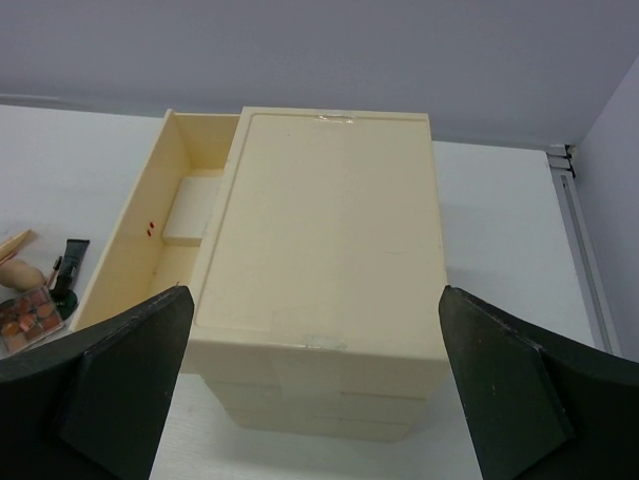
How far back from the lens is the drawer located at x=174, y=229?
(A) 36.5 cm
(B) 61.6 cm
A
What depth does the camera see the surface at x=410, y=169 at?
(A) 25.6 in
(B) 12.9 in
B
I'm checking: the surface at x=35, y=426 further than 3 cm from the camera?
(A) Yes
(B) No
A
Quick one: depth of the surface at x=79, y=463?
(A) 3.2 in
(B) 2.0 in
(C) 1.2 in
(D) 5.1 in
A
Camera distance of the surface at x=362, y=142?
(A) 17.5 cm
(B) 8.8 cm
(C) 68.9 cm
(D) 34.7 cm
D
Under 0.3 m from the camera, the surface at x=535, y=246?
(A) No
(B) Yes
A
